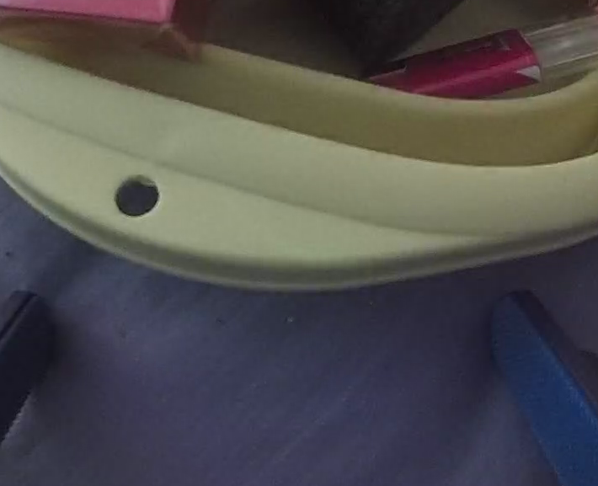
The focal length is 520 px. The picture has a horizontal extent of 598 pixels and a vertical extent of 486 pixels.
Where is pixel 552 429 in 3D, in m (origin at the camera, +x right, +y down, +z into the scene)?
(0.047, 0.036, 0.084)

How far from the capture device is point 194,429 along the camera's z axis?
10.0cm

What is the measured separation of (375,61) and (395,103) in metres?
0.024

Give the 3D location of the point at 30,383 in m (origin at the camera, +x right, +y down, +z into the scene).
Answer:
(-0.055, 0.032, 0.096)

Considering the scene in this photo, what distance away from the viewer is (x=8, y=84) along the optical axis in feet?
0.280

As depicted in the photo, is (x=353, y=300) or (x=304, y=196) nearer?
(x=304, y=196)

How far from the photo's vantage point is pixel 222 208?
0.085 meters

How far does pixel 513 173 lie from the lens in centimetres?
8.7

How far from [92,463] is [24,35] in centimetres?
8.9

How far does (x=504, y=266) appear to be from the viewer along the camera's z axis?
11.9cm

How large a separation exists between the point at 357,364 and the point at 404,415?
0.050ft

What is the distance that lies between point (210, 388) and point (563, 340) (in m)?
0.072

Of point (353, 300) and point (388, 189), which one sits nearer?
point (388, 189)

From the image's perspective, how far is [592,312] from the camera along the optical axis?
0.115 metres

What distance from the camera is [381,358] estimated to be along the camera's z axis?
10.9cm

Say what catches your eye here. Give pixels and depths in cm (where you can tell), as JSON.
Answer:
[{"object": "red-capped clear lighter", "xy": [520, 55]}, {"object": "pale green basin", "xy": [276, 219], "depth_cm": 8.5}]

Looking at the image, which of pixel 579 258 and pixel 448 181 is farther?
pixel 579 258

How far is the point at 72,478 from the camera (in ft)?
0.304
